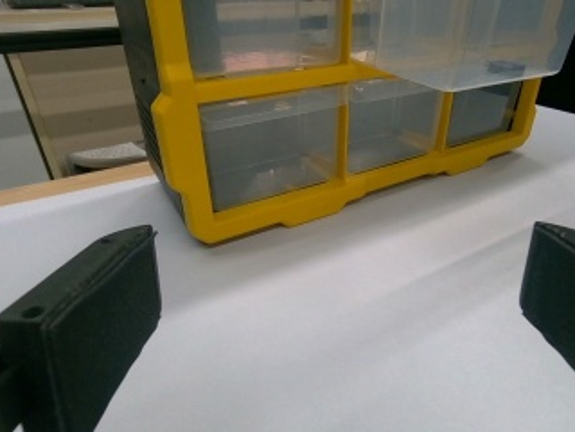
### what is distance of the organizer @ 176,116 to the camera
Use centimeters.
Around 23.5 cm.

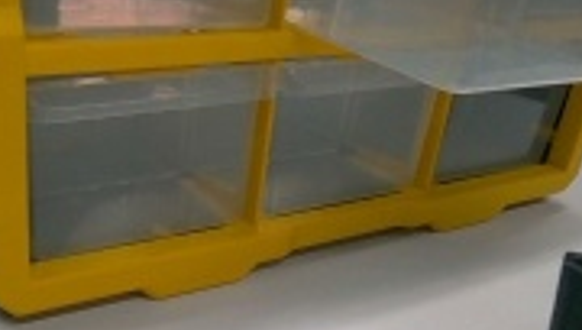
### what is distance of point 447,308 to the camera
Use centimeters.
Around 35.5 cm.

